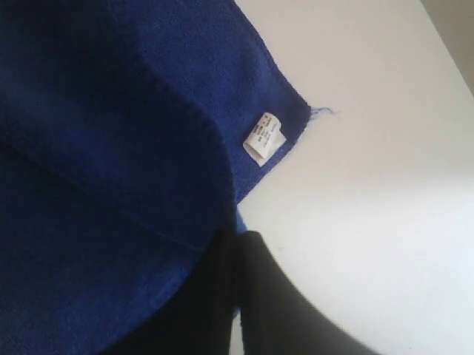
| the white label @ <264, 136> measured width (centimeters) | 1.9 |
| Euclidean distance the white label @ <264, 136> to the towel @ <97, 163> (centimeters) | 8.9 |
| camera depth of the white label @ <264, 136> (centimeters) | 20.0 |
